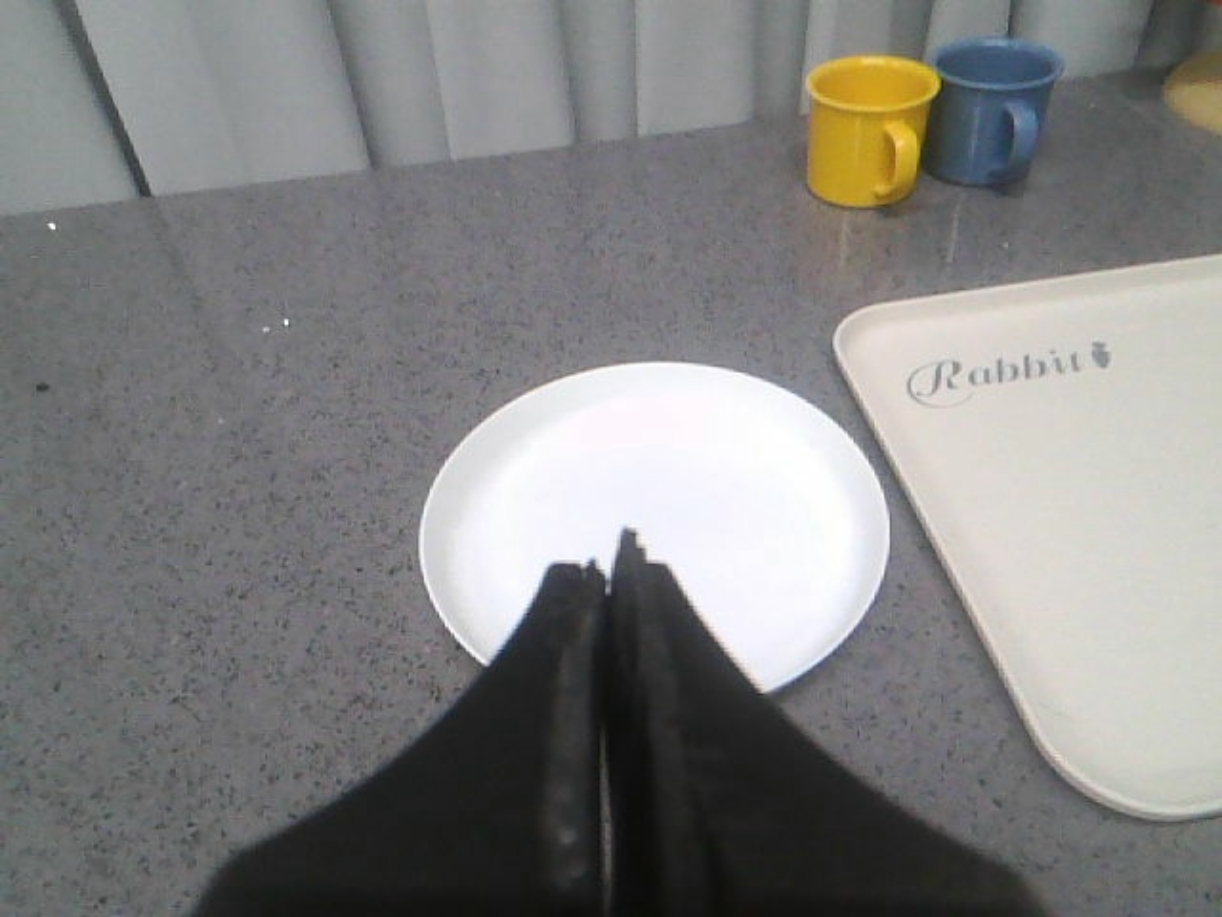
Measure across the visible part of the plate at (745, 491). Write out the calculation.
Real size ≈ 18.6 cm
Edges: (429, 498), (889, 542)
Size in pixels = √((889 − 429)² + (542 − 498)²) = 462 px
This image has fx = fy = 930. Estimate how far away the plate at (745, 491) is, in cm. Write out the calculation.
Distance = focal length × real size / size in pixels = 930 × 18.6 / 462 = 37.4 cm
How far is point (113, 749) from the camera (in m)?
0.337
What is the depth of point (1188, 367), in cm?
43.6
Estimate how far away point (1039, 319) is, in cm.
47.4
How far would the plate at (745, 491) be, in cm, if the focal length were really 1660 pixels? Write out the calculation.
Distance = focal length × real size / size in pixels = 1660 × 18.6 / 462 = 66.8 cm
